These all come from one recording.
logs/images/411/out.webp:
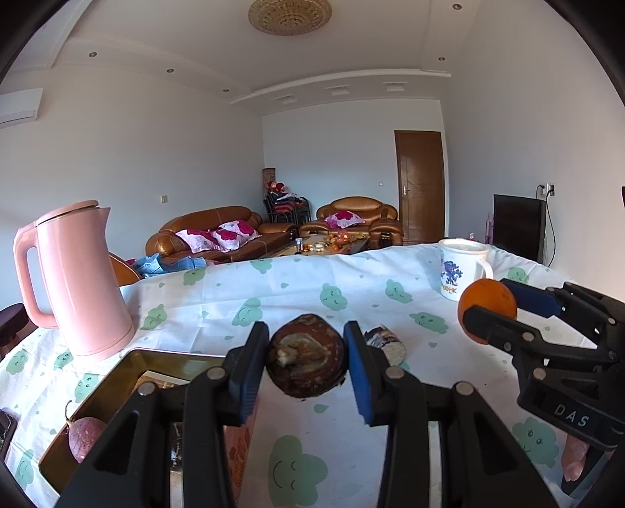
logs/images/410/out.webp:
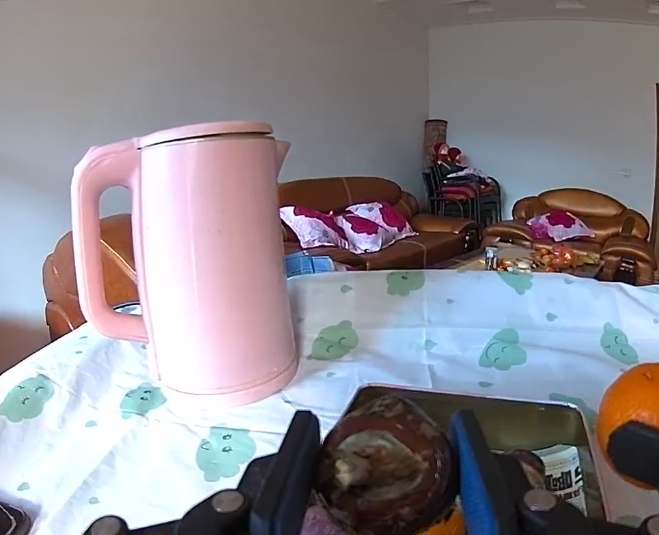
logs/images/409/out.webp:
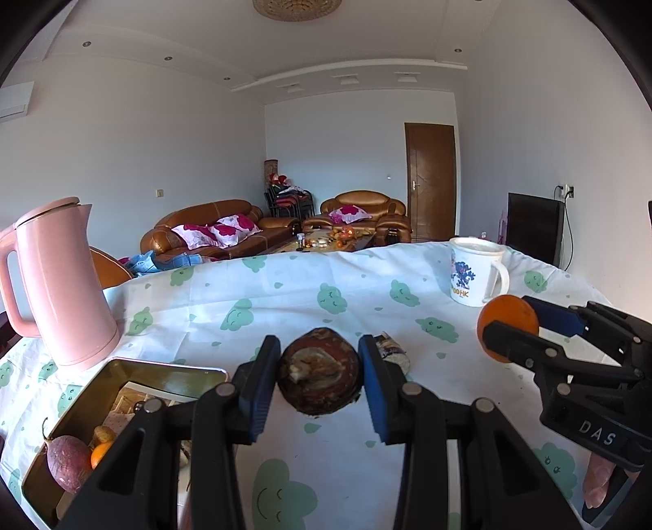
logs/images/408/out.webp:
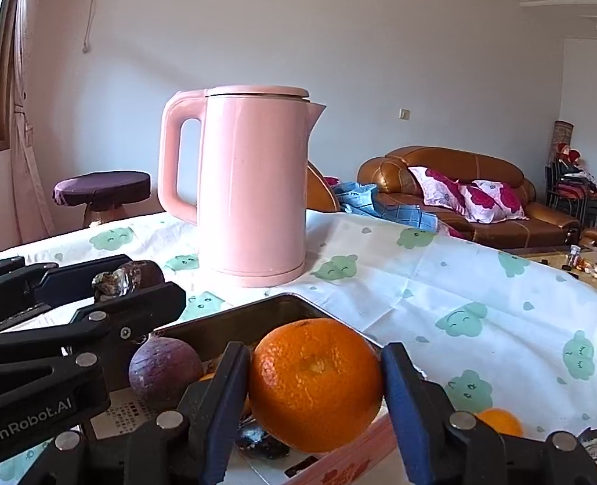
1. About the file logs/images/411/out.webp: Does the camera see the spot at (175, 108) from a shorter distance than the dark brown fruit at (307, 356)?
No.
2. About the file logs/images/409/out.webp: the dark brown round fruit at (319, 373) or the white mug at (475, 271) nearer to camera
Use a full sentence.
Of the dark brown round fruit at (319, 373) and the white mug at (475, 271), the lower depth value goes to the dark brown round fruit.
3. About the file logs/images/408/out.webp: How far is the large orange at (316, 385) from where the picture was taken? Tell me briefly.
The large orange at (316, 385) sits 0.10 metres from the camera.
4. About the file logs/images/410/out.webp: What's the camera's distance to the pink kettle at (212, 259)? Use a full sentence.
The distance between the lens and the pink kettle at (212, 259) is 0.32 metres.
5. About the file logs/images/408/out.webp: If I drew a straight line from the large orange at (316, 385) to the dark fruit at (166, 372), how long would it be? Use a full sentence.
The distance separating the large orange at (316, 385) and the dark fruit at (166, 372) is roughly 0.14 metres.
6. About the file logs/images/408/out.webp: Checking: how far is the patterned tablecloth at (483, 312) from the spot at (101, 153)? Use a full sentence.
The Euclidean distance from the patterned tablecloth at (483, 312) to the spot at (101, 153) measures 2.46 metres.
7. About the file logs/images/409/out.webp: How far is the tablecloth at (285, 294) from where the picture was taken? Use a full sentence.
The picture puts the tablecloth at (285, 294) at a depth of 0.39 metres.
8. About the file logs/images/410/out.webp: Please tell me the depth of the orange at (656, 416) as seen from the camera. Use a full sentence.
Seen from the camera, the orange at (656, 416) lies at a depth of 0.09 metres.
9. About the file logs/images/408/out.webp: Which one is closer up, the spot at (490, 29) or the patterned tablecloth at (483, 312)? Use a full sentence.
In the comparison between the spot at (490, 29) and the patterned tablecloth at (483, 312), the closer to the camera is the patterned tablecloth at (483, 312).
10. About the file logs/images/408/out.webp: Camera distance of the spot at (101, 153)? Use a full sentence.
Seen from the camera, the spot at (101, 153) lies at a depth of 2.13 metres.
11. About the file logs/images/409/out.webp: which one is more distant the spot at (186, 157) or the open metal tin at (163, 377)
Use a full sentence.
As for the spot at (186, 157) and the open metal tin at (163, 377), the farther away is the spot at (186, 157).
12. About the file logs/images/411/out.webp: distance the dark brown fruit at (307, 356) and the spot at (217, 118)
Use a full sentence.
The 3D distance between the dark brown fruit at (307, 356) and the spot at (217, 118) comes to 4.13 metres.
